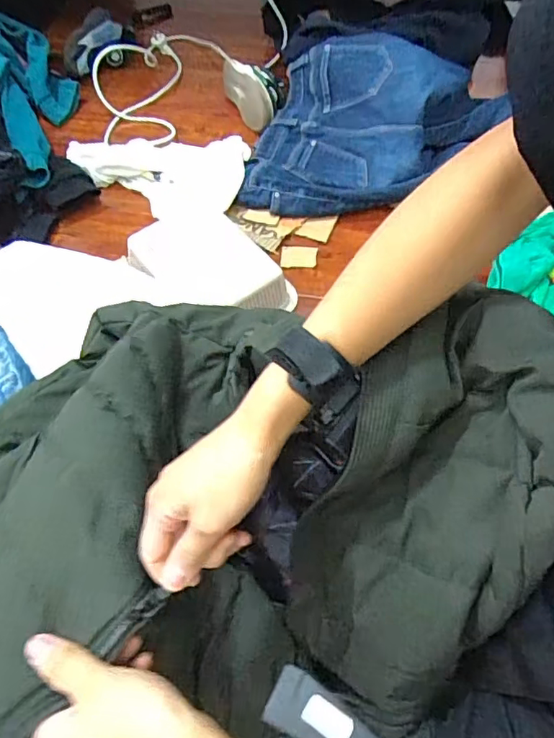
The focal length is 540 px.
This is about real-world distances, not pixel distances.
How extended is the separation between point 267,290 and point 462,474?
19.22 inches

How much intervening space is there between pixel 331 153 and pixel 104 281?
0.461 m

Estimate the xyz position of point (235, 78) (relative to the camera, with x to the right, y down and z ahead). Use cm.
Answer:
(-8.7, -60.6, 109.4)

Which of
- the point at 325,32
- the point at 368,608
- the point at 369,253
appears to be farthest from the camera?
the point at 325,32

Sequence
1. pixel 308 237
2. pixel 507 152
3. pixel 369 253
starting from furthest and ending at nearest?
pixel 308 237 → pixel 369 253 → pixel 507 152

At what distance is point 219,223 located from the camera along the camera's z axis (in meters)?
0.884

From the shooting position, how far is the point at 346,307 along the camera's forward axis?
0.331 m

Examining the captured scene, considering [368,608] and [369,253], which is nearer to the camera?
[369,253]

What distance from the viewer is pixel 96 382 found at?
473mm

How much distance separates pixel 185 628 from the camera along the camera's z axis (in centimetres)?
47.5

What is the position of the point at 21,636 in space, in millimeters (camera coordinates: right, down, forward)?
(-153, 159, 331)

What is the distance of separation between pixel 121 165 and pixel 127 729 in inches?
36.62

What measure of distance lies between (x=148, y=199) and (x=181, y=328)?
0.498 meters

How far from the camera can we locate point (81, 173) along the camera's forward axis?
3.257 ft

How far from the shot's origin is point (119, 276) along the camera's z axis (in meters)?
0.819

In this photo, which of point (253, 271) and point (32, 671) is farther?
point (253, 271)

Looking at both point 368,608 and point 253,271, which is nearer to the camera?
point 368,608

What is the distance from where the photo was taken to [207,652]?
1.542ft

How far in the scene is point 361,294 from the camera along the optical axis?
32.6 centimetres

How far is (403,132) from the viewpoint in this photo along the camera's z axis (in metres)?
0.926

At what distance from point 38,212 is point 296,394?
0.783 m

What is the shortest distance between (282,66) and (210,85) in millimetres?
169

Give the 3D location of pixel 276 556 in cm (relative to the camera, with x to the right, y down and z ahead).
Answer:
(-0.1, 18.0, 53.1)
